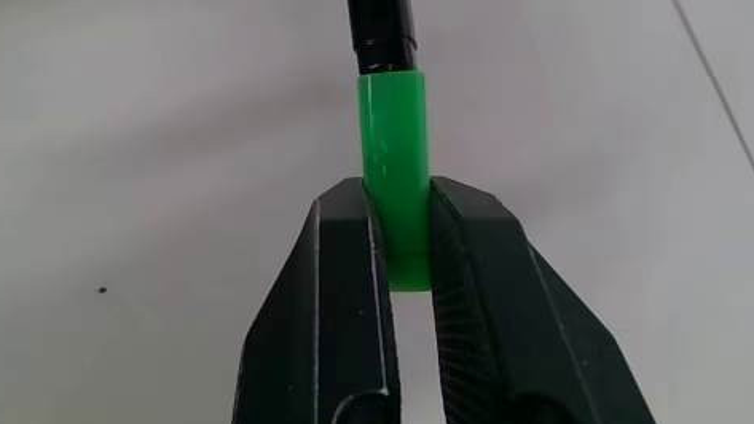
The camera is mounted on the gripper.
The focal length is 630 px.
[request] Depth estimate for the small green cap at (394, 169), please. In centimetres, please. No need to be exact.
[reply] 9 centimetres
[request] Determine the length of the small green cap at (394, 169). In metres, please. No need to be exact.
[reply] 0.03 metres
